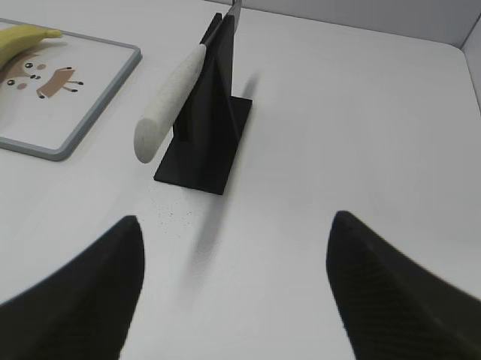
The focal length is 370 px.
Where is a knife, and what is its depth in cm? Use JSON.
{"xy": [162, 110], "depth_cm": 26.2}
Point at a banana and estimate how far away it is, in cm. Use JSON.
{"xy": [19, 37], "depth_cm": 49.4}
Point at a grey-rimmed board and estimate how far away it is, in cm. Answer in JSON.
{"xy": [46, 118], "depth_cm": 44.2}
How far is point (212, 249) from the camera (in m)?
0.355
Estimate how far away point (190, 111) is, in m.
0.313
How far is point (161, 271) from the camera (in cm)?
33.8
